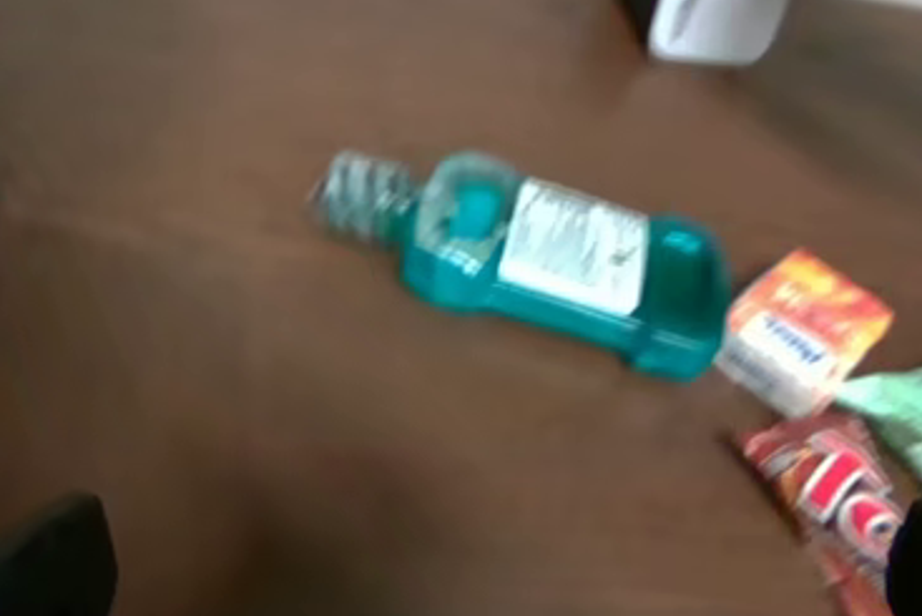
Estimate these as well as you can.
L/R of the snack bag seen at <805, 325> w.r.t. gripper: right
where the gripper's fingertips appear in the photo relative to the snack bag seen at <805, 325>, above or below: below
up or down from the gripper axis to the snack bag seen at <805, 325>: down
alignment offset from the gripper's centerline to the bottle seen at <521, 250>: right 11 mm, then down 72 mm
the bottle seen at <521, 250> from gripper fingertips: 238 mm
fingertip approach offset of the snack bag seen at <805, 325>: 229 mm
